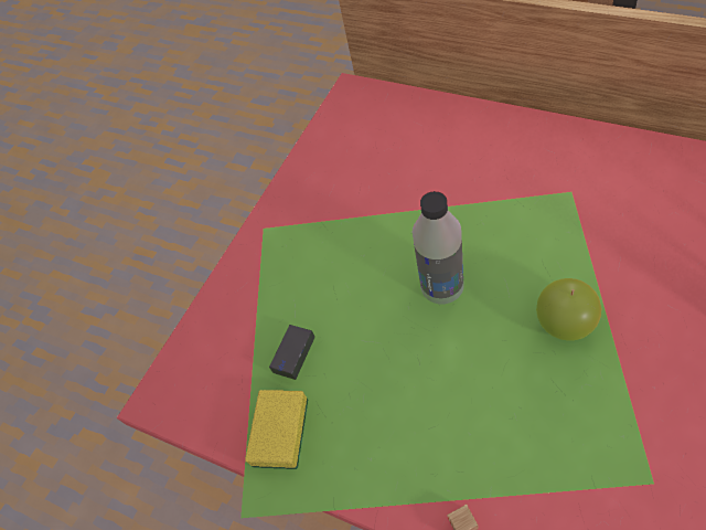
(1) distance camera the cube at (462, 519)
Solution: 63.7 cm.
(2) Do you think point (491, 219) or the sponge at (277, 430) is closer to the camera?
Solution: The sponge at (277, 430).
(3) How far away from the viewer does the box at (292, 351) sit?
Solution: 78.4 cm.
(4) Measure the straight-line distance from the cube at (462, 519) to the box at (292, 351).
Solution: 28.5 cm.
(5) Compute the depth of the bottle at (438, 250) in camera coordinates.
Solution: 70.4 cm.
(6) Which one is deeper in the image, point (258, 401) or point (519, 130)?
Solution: Point (519, 130).
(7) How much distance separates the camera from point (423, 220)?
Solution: 69.5 cm.
